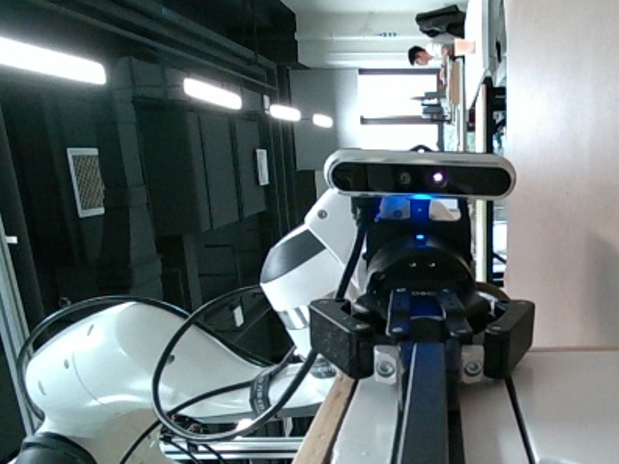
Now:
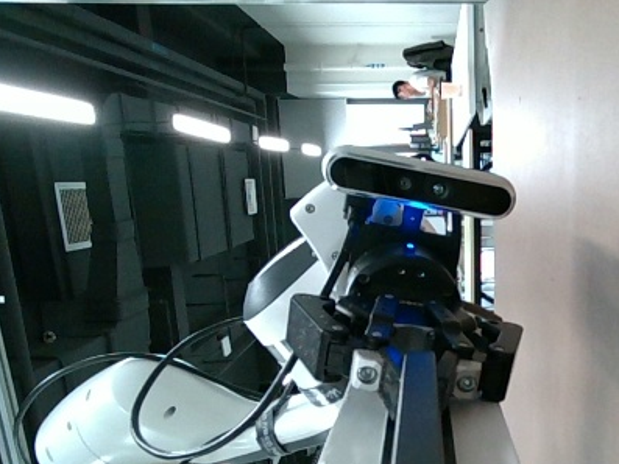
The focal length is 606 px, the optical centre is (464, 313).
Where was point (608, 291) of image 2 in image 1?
out of view
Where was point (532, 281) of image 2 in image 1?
[546, 204]
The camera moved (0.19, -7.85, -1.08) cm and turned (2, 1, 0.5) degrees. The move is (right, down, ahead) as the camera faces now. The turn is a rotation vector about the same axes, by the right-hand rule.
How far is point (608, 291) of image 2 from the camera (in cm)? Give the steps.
Match in image 1: out of view, so can't triangulate
Depth ≈ 49.9 cm
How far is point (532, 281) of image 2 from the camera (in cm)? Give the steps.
Match in image 1: (546, 204)
Lens distortion: small
Corrected for the turn = (546, 204) rotated by (-2, -1, -0.5) degrees = (534, 225)
Disparity in y = 225 − 281 = -56 px
Pixels from centre = 225 − 313 = -88 px
Depth = (focal length × move down − pixels from centre × move ahead) ÷ disparity = (606 × (-7.85) − (-88) × (-1.08)) ÷ (-56) = (-4757.1 − 95.04) ÷ (-56) = -4852.14 ÷ (-56) = 86.6 cm
